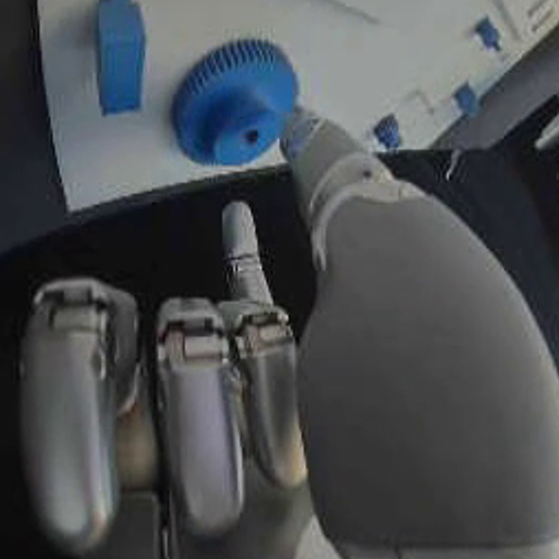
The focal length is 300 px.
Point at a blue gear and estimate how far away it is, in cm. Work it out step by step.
Location: (234, 102)
Edge pixels: (184, 154), (282, 56)
Span in the image = √((282 - 184)² + (154 - 56)²) = 139 px
Actual span ≈ 5.9 cm
Depth = focal length × actual span / span in the image = 300 × 5.9 / 139 = 12.7 cm
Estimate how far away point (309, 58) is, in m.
0.135
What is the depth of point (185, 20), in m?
0.084
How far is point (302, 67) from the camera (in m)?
0.138
